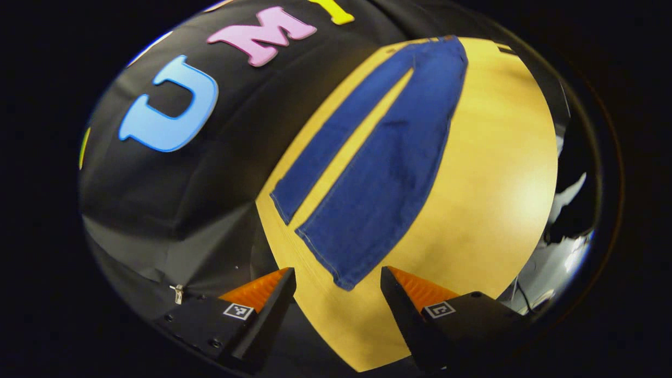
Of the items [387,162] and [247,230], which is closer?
[387,162]

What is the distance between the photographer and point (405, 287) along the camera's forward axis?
9.4cm

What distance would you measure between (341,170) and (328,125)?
220 mm

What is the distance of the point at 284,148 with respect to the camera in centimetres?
62.2

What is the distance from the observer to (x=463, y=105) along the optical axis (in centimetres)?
22.8

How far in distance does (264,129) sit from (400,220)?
511 mm

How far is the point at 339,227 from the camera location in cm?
31.2

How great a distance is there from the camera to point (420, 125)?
28.4 centimetres

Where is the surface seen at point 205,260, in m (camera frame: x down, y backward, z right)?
(0.274, -0.422, -0.446)

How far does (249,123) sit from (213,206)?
13.54 inches

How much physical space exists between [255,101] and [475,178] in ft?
1.895

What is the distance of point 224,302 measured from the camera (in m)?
0.063

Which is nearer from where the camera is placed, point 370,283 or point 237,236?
point 370,283

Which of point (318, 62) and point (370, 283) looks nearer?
point (370, 283)

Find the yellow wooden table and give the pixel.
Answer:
(496, 171)

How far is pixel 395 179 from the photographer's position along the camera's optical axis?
0.276m

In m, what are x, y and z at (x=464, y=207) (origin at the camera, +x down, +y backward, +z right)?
(0.027, -0.186, 0.170)

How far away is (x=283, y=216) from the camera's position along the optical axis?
45.9 centimetres
